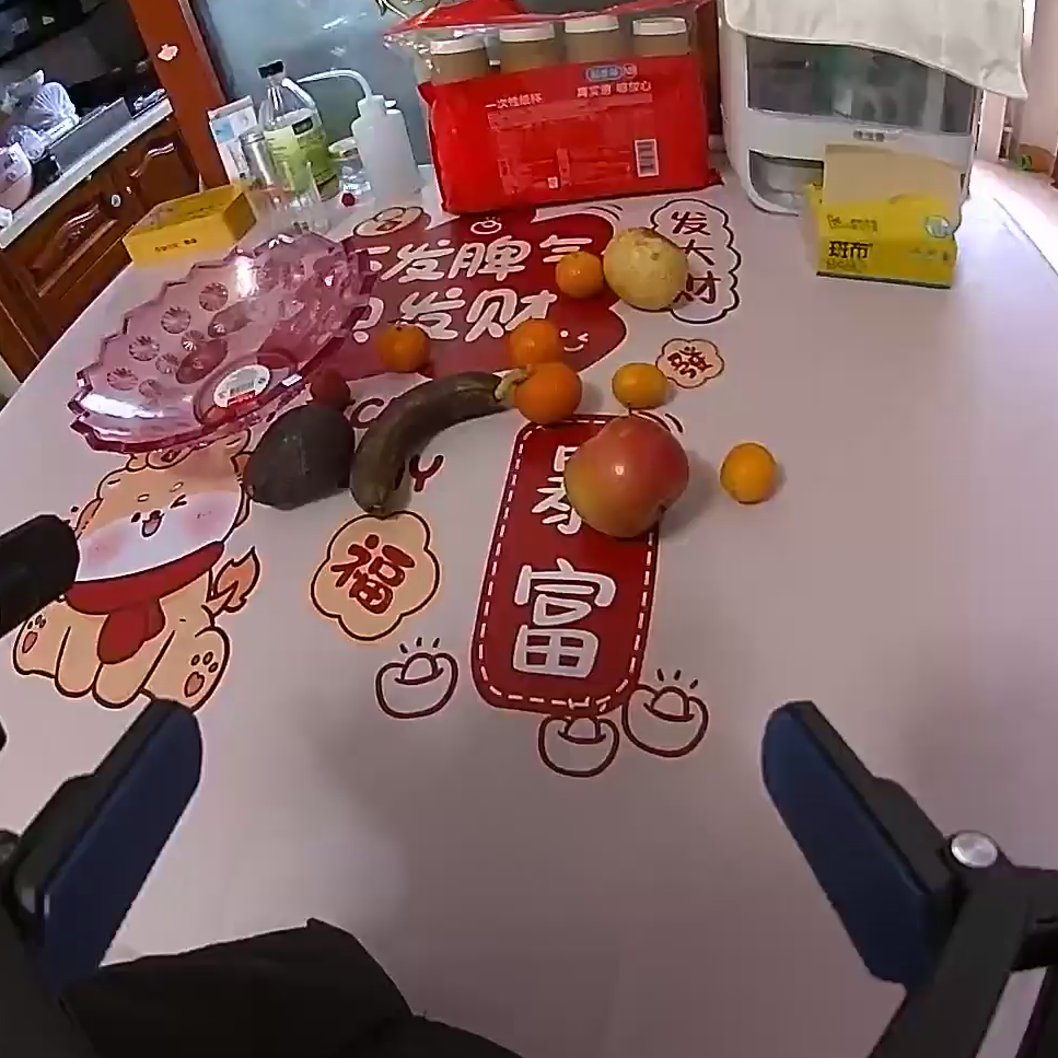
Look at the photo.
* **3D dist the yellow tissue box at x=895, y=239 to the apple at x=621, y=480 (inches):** 14.2
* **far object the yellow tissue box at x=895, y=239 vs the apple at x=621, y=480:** yellow tissue box
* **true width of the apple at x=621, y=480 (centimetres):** 6.7
